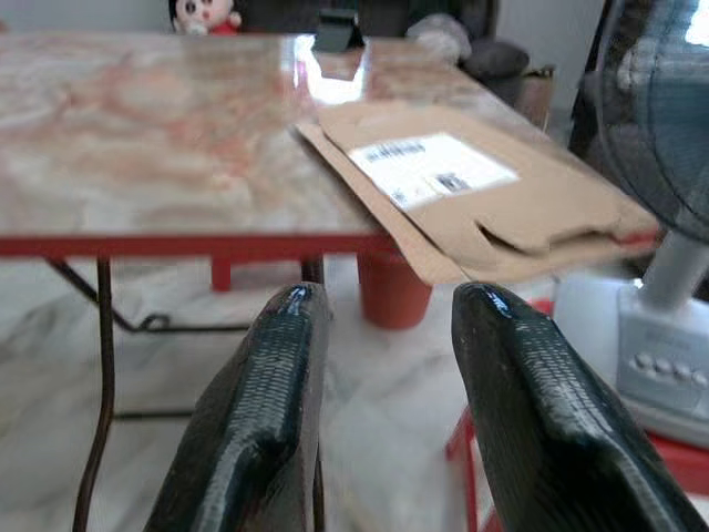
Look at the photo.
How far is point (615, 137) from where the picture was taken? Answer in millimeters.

about 402 millimeters

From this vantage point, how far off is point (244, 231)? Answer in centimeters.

about 29.4 centimeters

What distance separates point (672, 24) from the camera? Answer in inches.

about 13.7 inches

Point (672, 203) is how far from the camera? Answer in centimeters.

about 41.3 centimeters

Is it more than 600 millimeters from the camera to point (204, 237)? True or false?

false

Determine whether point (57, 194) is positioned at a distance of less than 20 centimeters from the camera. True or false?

false

